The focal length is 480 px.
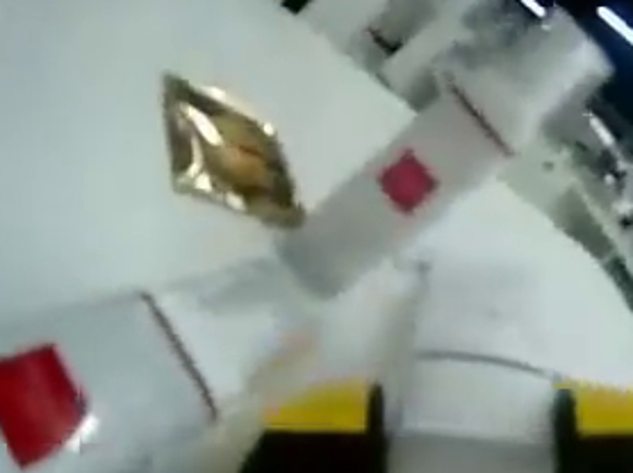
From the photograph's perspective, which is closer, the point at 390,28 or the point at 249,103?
the point at 249,103

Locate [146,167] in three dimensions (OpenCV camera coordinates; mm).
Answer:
(-58, -21, 151)

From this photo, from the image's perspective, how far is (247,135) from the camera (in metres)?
0.206

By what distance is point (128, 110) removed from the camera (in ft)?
0.518

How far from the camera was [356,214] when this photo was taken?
159mm

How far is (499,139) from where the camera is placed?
0.441 ft

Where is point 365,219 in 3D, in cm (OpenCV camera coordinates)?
(1.6, -0.6, 15.8)

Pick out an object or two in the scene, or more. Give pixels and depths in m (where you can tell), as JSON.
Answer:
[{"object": "small white product", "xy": [472, 444], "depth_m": 0.092}, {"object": "tube", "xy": [3, 405]}]

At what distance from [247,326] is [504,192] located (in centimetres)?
53.3

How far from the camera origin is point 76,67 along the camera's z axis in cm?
14.7

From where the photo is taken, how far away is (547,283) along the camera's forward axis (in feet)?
1.430

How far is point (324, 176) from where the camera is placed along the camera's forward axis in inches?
9.45

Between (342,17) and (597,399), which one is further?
(342,17)

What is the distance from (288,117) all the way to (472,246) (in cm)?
17.3

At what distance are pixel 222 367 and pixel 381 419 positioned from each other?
0.124ft

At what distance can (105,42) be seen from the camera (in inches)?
6.54

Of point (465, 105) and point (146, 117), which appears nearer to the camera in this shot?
point (465, 105)

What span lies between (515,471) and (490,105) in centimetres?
10.3
